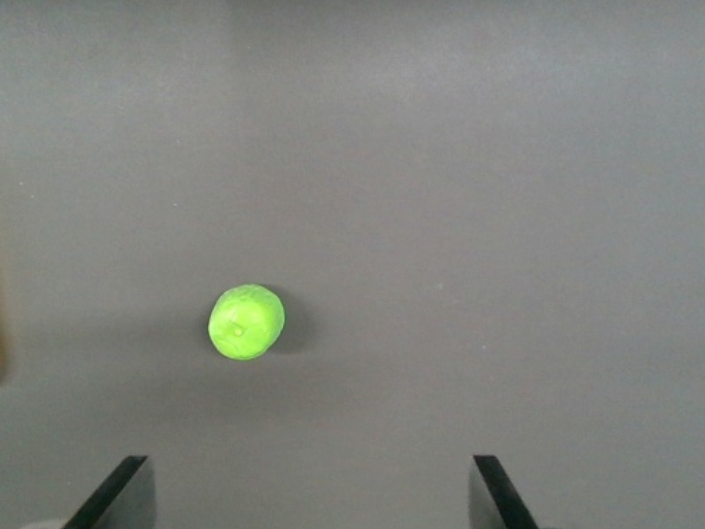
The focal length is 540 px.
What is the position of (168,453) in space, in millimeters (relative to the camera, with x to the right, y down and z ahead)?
(-217, 223, 618)

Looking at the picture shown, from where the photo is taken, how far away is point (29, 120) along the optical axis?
0.544m

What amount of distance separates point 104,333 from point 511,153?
48.0cm

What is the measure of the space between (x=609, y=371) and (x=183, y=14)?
586 mm

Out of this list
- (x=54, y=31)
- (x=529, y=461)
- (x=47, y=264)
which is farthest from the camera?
(x=529, y=461)

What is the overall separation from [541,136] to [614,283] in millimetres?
178

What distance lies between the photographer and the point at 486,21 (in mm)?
532

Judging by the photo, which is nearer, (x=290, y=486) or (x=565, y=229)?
(x=565, y=229)

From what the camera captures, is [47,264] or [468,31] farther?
[47,264]

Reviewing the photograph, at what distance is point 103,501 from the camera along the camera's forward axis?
12.1cm

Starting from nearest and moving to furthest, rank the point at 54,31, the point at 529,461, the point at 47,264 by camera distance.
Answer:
the point at 54,31 → the point at 47,264 → the point at 529,461

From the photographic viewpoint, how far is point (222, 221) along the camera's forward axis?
56.6cm

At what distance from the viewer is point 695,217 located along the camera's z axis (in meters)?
0.570

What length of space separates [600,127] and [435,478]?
16.78 inches

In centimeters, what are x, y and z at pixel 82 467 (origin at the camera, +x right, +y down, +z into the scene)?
(-32.3, 24.3, 62.0)

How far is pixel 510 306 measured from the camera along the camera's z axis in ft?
1.925

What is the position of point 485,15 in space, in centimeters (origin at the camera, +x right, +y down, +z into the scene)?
(12.8, -24.0, 53.0)

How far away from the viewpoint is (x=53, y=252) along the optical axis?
1.871 feet

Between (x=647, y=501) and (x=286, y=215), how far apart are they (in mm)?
542

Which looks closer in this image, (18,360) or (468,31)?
(468,31)

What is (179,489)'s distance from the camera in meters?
0.627

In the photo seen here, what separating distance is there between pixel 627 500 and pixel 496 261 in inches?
13.35

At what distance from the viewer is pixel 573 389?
1.989 ft
